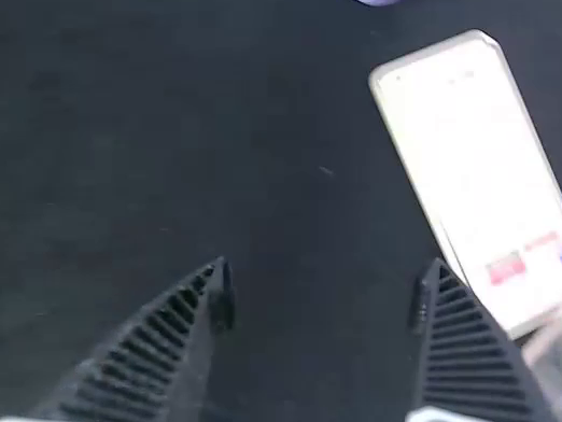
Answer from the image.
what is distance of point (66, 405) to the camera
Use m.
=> 0.082 meters
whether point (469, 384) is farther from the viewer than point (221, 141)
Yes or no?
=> no
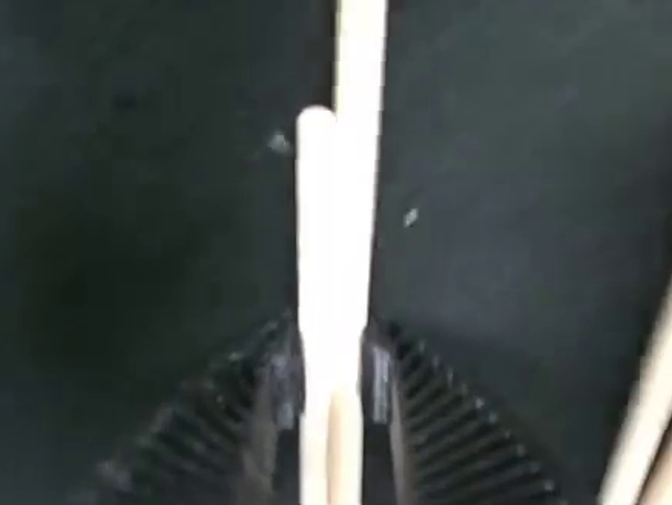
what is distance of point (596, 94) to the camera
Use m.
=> 0.109 meters
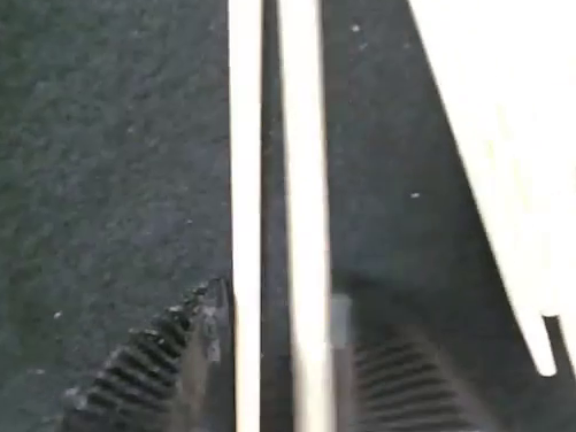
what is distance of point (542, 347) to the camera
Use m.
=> 0.134 meters
